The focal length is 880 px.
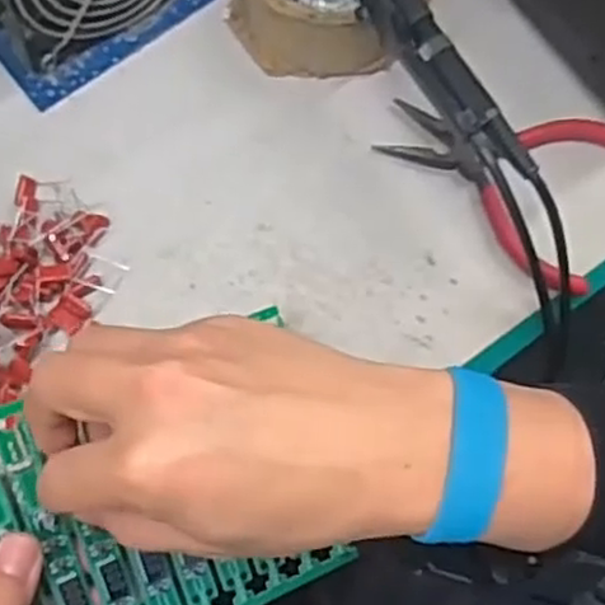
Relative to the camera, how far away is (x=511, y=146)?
0.395 m

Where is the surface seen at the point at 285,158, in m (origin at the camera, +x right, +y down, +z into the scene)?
(-0.009, -0.072, 0.451)

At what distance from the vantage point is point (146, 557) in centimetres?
35.4

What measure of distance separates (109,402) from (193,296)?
14.4 centimetres

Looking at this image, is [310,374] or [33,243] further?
[33,243]

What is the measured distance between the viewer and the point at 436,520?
0.920ft

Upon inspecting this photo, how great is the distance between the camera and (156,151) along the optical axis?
44.7cm

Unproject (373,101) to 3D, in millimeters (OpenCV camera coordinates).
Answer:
(35, -101, 460)

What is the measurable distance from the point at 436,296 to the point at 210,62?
0.169m

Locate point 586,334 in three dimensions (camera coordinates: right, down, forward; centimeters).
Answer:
(18.3, 2.2, 58.4)

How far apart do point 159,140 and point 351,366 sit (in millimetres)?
208

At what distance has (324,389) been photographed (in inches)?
11.19

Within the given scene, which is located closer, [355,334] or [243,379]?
[243,379]

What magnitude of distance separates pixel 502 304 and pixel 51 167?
230 mm

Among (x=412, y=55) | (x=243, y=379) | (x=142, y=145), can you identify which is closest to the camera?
(x=243, y=379)

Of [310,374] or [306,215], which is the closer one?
[310,374]

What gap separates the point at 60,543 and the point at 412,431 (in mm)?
154

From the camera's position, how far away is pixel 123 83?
1.498 ft

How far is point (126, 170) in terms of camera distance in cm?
44.0

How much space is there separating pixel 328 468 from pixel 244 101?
0.246 m

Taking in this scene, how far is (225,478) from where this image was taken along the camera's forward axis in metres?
0.266

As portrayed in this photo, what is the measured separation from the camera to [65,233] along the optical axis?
1.364 feet

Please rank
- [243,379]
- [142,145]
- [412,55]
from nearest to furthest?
[243,379], [412,55], [142,145]
